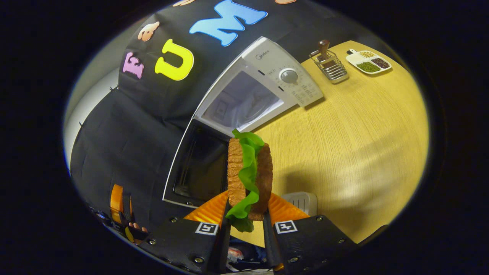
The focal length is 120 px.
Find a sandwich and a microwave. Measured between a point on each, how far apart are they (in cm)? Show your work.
Sandwich: at (250, 167), depth ≈ 10.2 cm
Microwave: at (264, 83), depth ≈ 30.4 cm
Difference across the image ≈ 21.1 cm
Depth difference = 30.4 − 10.2 = 20.2 cm
Straight-line distance = √(difference across the image² + depth difference²) = √(21.1² + 20.2²) = 29.2 cm
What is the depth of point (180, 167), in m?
0.282
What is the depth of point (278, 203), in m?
0.103
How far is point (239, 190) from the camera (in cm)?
10.3
